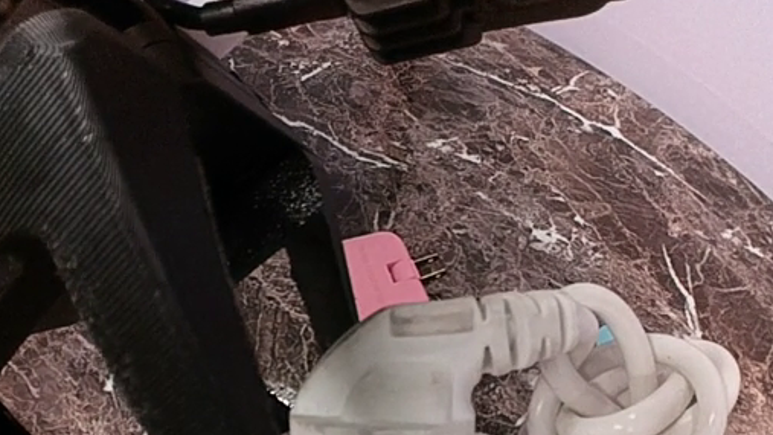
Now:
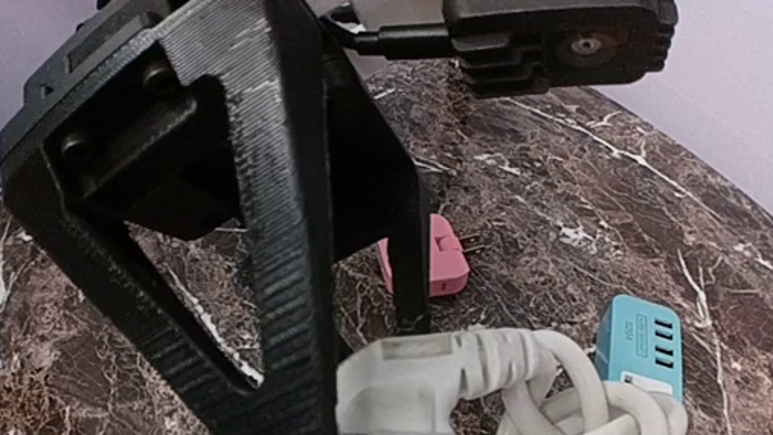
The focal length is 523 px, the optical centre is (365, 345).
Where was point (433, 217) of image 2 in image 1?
[381, 232]
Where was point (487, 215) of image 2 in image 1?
[445, 222]
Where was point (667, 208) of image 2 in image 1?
[647, 192]
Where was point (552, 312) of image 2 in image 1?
hidden
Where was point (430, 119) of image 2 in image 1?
[373, 99]
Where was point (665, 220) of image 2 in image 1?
[647, 208]
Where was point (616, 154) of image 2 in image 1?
[588, 127]
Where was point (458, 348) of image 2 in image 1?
moved
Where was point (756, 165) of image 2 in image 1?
[741, 132]
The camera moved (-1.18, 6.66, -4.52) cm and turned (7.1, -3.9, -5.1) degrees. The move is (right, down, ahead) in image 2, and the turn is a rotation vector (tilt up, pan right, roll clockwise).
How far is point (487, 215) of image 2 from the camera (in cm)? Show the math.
Match in image 1: (445, 222)
Lens distortion: small
Corrected for the turn = (445, 222) rotated by (-7.1, 3.9, 5.1) degrees = (488, 297)
Shift in y = 297 - 215 = 82 px
Pixels from centre = 297 - 345 = -48 px
Depth = (focal length × move down - pixels from centre × move ahead) / shift = (523 × 6.66 - (-48) × (-4.52)) / 82 = (3483.18 - 216.96) / 82 = 3266.22 / 82 = 39.8 cm
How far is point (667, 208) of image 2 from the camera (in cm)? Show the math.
Match in image 1: (647, 192)
Lens distortion: too large to triangulate
Depth ≈ 40.5 cm
